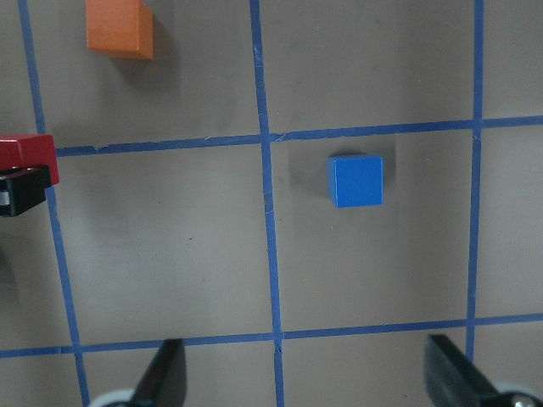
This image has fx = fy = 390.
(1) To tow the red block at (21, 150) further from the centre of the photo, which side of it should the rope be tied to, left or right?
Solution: left
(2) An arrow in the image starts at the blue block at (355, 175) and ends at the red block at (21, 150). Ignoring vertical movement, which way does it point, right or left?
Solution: left
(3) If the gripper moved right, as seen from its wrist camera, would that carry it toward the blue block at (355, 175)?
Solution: yes
